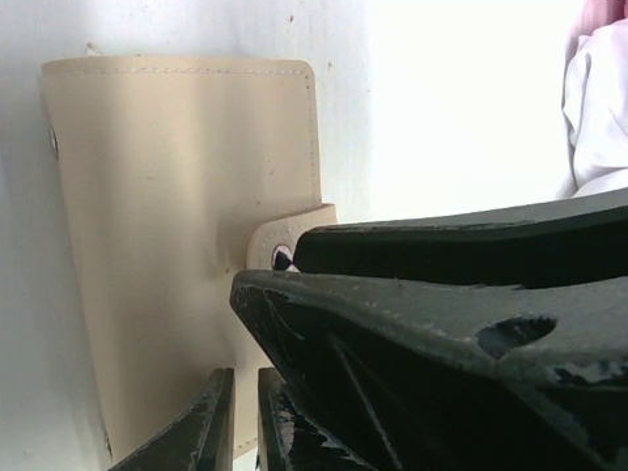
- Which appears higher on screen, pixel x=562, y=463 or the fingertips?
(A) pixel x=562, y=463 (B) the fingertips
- (B)
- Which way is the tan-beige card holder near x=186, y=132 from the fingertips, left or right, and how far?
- 1.2 cm to the left.
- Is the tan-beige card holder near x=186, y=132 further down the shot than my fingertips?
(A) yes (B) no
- (B)
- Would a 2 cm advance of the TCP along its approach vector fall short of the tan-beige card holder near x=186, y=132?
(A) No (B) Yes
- (B)
